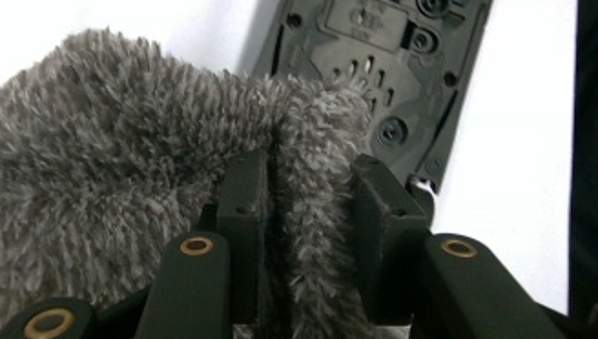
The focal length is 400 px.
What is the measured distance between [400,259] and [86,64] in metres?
0.086

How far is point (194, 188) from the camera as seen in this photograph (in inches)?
4.20

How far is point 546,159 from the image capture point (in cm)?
16.9

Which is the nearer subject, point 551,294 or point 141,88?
point 141,88

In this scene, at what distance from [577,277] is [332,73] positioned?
0.220 metres

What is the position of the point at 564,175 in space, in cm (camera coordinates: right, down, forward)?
(10.8, 0.2, 16.9)

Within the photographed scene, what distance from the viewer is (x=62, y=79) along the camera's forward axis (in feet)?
0.308

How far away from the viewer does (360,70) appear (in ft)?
0.419

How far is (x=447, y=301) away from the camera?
0.203 feet

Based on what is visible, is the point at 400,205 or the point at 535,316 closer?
the point at 535,316

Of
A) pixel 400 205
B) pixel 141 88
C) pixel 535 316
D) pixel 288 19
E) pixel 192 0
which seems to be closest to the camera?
pixel 535 316

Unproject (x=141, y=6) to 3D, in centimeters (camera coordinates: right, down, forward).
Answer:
(-6.2, -6.4, 14.8)

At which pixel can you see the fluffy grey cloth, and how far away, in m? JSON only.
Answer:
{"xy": [108, 175], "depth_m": 0.101}

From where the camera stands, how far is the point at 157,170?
10.4cm

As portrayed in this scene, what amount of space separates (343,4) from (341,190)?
0.071 metres

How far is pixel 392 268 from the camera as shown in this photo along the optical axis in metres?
0.077

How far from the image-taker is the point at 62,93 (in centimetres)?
9.4

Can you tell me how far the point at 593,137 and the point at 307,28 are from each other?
217 mm
